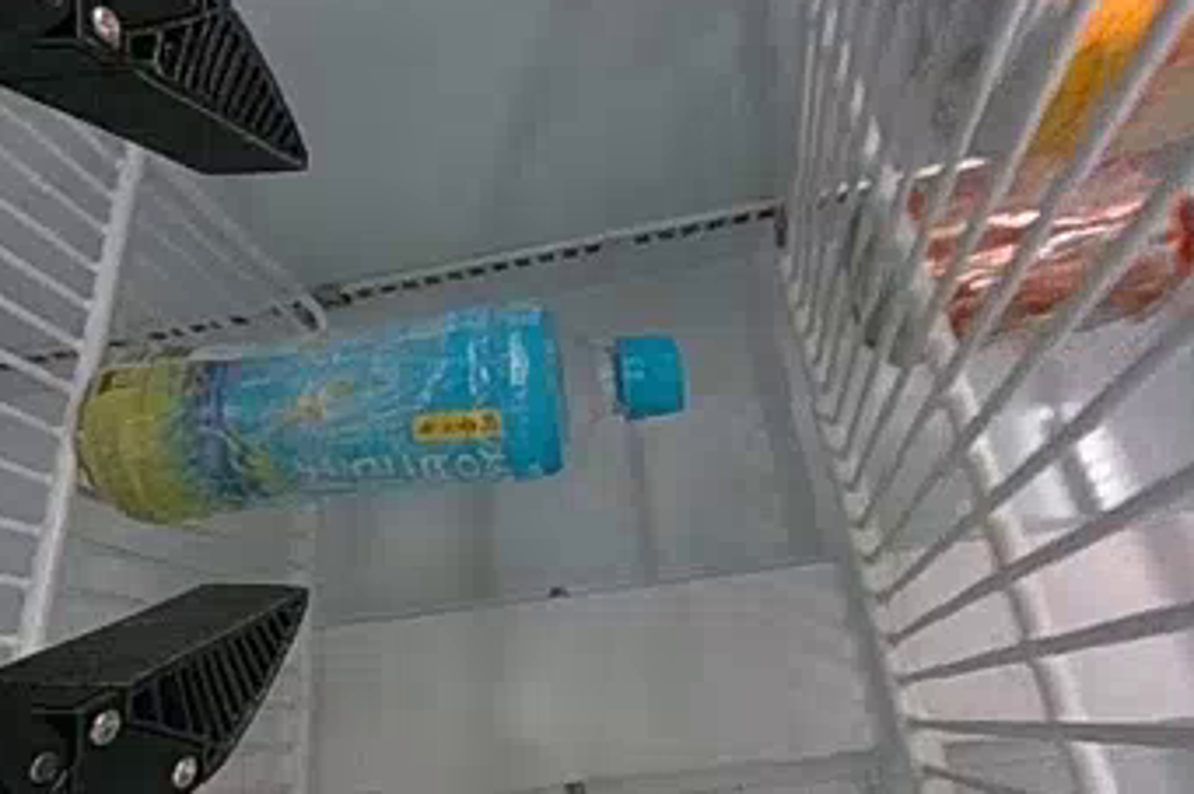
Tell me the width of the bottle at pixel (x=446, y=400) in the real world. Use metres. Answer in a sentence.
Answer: The bottle at pixel (x=446, y=400) measures 0.051 m across.
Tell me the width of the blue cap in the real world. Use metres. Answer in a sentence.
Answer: The blue cap measures 0.023 m across.
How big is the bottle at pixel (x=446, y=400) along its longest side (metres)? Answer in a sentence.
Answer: The maximum extent of the bottle at pixel (x=446, y=400) is roughly 0.205 m.
